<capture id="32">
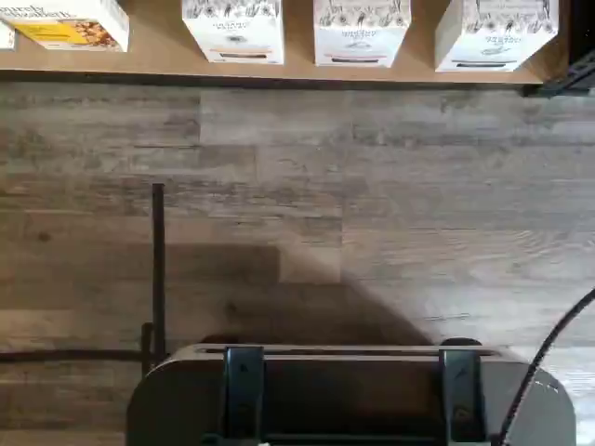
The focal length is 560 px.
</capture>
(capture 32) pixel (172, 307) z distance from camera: 96.6 cm
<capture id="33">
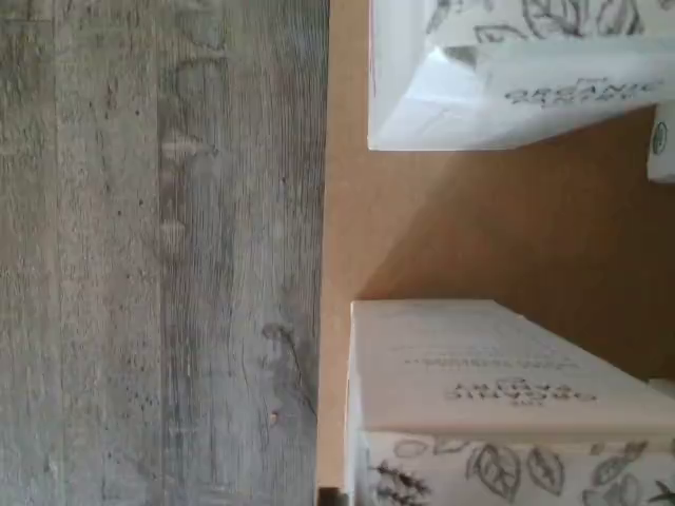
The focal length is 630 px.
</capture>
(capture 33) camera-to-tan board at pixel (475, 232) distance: 29.1 cm
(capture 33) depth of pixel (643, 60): 10.9 cm
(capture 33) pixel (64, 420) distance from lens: 36.4 cm
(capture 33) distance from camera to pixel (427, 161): 28.9 cm
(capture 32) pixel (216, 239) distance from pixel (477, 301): 45.8 cm
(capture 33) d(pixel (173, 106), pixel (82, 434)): 19.2 cm
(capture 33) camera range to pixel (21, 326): 35.7 cm
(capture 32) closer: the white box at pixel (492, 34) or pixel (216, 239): the white box at pixel (492, 34)
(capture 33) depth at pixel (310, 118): 35.5 cm
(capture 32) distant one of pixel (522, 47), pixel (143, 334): pixel (143, 334)
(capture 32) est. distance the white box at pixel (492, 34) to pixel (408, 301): 44.4 cm
